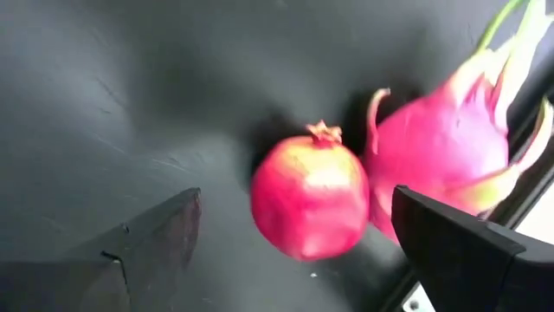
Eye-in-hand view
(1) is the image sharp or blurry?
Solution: It's somewhat blurry, with soft edges on the fruit and gripper.
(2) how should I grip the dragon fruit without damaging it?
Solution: gently around the body, avoiding the scales
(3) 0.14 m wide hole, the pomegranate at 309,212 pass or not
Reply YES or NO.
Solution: YES.
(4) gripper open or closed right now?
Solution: open
